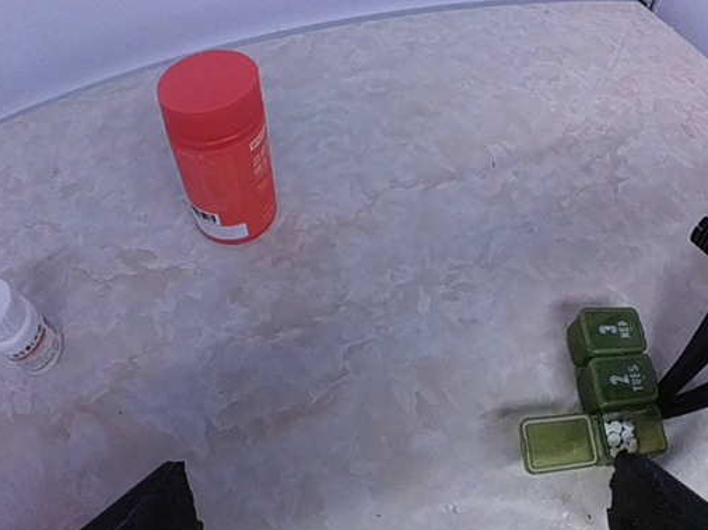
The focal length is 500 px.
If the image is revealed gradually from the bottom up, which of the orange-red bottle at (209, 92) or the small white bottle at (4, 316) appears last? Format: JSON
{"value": "the orange-red bottle"}

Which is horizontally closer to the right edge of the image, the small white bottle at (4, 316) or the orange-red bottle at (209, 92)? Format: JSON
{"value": "the orange-red bottle"}

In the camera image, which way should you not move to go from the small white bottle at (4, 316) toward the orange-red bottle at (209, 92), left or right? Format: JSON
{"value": "left"}

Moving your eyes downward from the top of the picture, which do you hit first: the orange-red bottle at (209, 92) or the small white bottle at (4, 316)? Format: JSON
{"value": "the orange-red bottle"}

